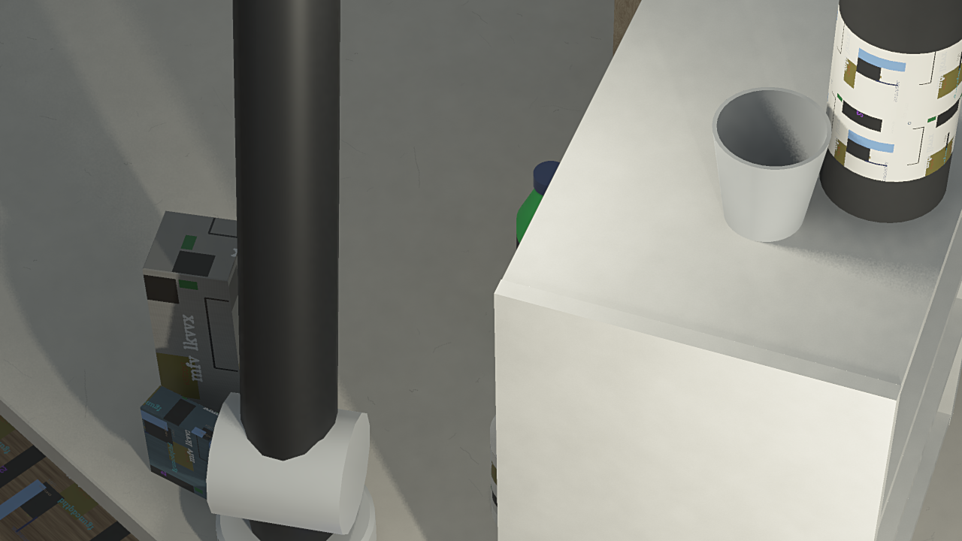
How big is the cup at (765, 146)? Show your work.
Physical size: about 10.3 cm
Edges: (736, 233), (785, 88)
Size in pixels = sqrt((785 - 736)^2 + (233 - 88)^2) = 153 px
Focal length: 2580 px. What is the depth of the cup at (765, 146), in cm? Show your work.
Depth = focal length * physical size / size in pixels = 2580 * 10.3 / 153 = 173.7 cm
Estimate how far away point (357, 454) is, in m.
2.048
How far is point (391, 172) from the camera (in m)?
2.425
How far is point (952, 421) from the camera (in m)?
2.210
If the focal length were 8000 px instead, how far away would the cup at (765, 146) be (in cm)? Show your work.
Depth = focal length * physical size / size in pixels = 8000 * 10.3 / 153 = 538.6 cm
